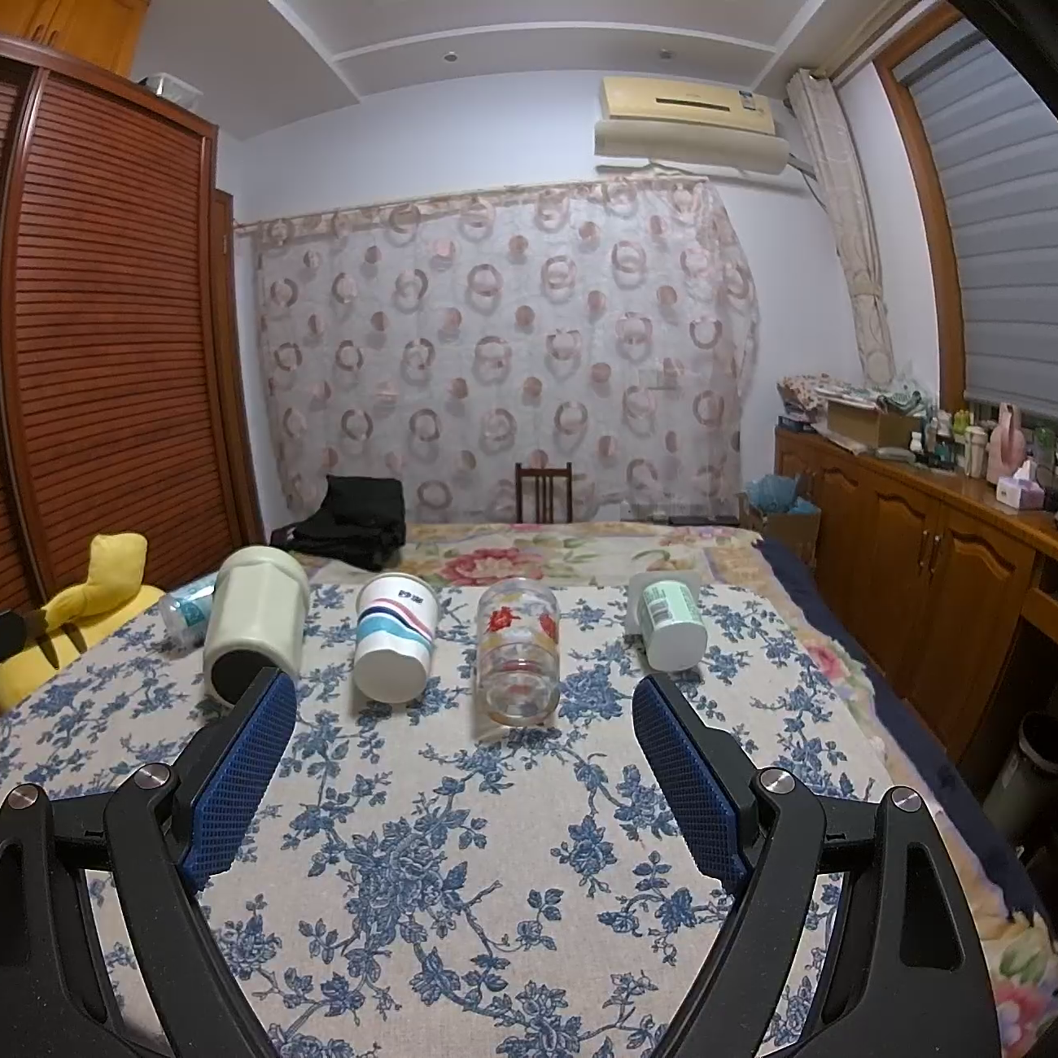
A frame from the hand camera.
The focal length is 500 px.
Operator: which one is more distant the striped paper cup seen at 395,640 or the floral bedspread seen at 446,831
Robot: striped paper cup
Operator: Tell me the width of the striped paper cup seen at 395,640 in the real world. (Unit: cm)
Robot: 5.5
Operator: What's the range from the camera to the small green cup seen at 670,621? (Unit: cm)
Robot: 33.0
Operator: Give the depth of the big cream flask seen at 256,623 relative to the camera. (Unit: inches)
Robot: 12.7
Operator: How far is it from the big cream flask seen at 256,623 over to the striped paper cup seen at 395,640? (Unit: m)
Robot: 0.098
